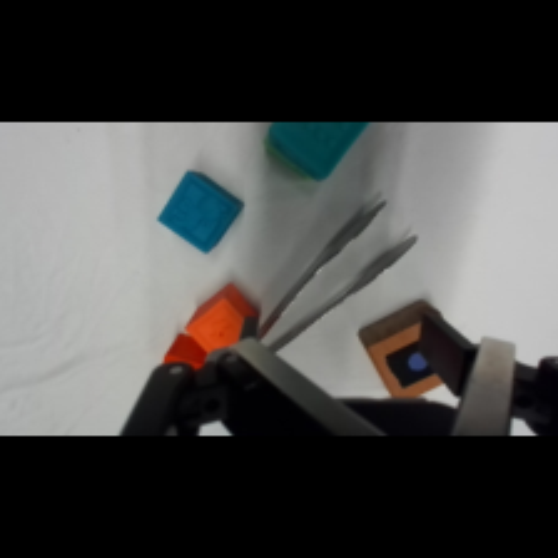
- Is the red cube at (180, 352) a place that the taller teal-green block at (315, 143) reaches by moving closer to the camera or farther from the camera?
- Farther.
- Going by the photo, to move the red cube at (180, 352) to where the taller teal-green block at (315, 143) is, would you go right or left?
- Right.
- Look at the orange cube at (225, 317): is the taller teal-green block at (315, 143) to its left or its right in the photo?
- Right.
